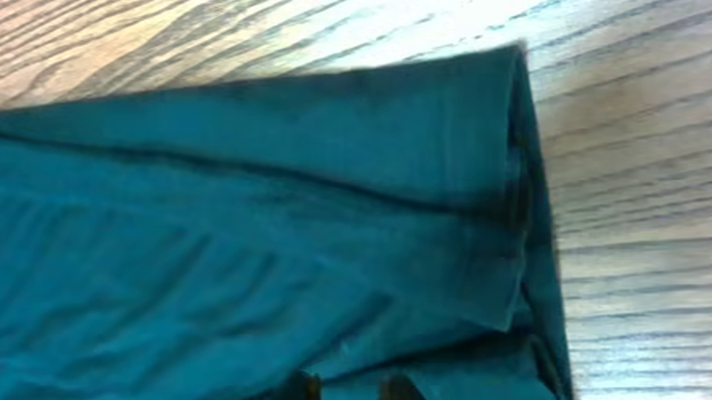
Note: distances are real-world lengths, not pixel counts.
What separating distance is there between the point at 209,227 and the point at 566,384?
162mm

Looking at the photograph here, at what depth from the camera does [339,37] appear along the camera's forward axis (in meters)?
0.191

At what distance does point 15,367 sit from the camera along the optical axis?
302 millimetres

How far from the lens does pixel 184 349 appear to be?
0.257 meters

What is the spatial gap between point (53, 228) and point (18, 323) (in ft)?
0.239

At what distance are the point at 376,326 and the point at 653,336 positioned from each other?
0.104m

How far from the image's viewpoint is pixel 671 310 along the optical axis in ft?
0.607

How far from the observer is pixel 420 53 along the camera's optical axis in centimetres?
18.5

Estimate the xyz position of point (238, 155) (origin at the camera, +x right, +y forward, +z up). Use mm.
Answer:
(-49, 217, 19)

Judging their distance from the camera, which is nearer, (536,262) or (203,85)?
(536,262)

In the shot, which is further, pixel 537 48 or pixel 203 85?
pixel 203 85

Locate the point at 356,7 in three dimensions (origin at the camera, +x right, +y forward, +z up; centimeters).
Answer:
(0.0, 18.6, 6.8)

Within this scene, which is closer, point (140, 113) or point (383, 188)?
point (383, 188)

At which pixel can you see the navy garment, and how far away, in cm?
(158, 244), 24.4 cm

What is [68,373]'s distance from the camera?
289 millimetres

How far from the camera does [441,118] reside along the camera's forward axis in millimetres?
187

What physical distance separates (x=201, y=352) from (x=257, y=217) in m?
0.084

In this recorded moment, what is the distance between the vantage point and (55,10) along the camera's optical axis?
22.5cm
